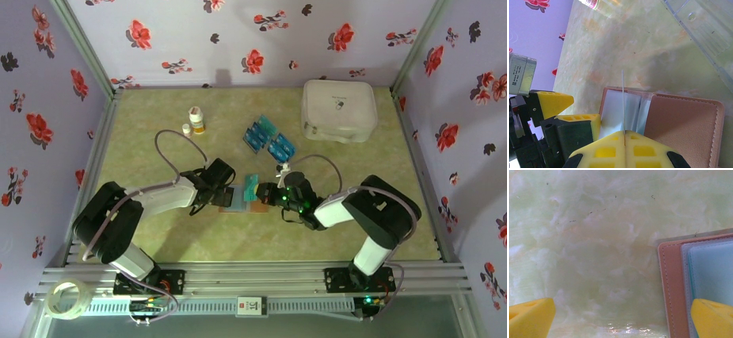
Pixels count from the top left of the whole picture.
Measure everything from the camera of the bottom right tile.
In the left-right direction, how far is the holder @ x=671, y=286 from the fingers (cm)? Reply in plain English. The lateral move that lines the hand up with the holder @ x=671, y=286 is 3.7 centimetres right.
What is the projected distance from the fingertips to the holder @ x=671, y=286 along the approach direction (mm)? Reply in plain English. Looking down the gripper's axis, the fingertips are behind the holder @ x=671, y=286 by 11 millimetres.
